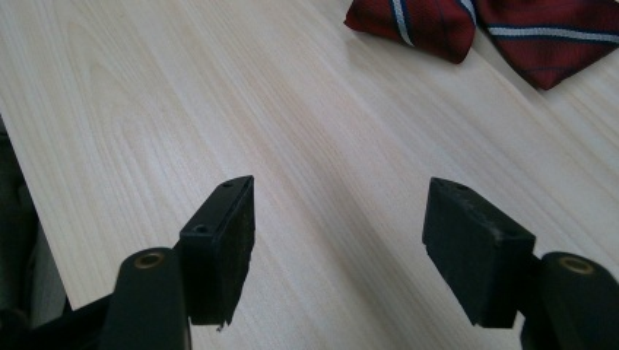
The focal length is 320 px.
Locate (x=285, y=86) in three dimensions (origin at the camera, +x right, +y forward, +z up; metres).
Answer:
(-0.013, 0.178, 0.050)

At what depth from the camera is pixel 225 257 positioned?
0.074 m

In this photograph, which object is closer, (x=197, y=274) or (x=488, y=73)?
(x=197, y=274)

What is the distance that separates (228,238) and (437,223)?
6.1 centimetres

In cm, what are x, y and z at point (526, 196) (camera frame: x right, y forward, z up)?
(10.1, 14.6, -0.9)

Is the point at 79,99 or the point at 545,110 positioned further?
the point at 79,99

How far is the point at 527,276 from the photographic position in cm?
6.9

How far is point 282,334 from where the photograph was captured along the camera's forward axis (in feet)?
0.485

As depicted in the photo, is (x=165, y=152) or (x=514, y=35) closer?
(x=514, y=35)

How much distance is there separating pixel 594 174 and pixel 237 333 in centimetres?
18.2

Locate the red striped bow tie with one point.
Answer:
(542, 53)

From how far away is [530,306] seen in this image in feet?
0.221

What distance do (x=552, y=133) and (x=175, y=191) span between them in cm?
19.3

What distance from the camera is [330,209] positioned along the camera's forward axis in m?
0.158

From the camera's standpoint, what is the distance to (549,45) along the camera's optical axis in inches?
5.82

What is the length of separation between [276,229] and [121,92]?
132 mm

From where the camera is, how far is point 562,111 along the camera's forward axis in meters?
0.152

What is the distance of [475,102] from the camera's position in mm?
160
